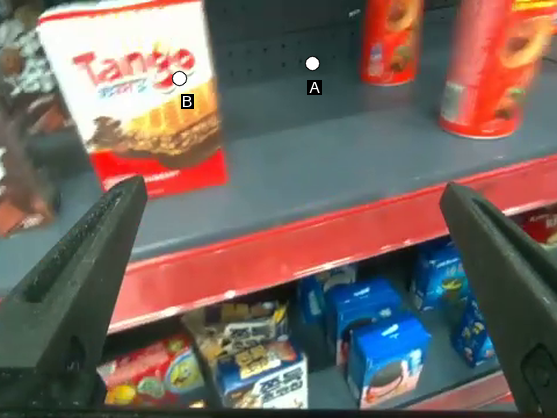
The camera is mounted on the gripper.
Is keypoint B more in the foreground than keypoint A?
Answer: Yes.
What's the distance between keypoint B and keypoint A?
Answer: 31.9 cm.
